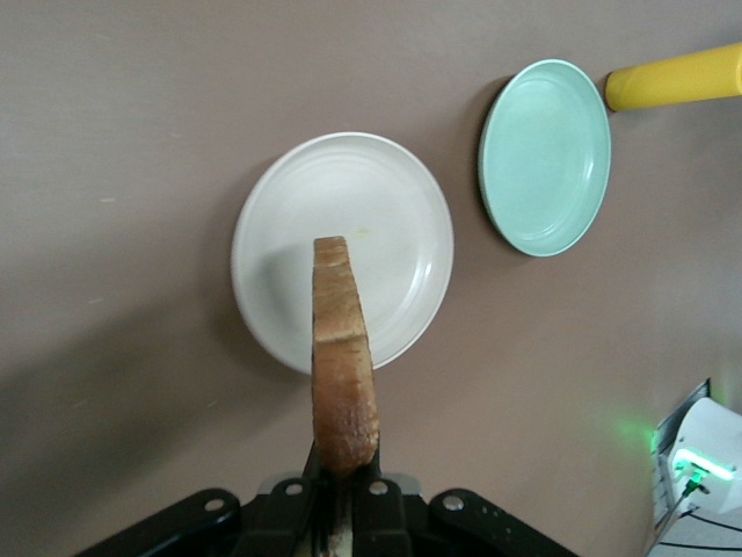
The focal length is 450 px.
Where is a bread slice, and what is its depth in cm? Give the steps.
Position in the image: (340, 354)
Endpoints: (313, 359), (370, 356)
Span in pixels = √((370 - 313)² + (359 - 356)²) = 57 px
Physical span ≈ 1.7 cm
Depth = focal length · physical span / span in pixels = 450 · 1.7 / 57 = 13.4 cm
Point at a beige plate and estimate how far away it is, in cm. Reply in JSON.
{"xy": [384, 209], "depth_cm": 40.2}
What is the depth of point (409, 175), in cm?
40.0
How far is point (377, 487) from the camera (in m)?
0.12
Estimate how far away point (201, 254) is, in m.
0.33
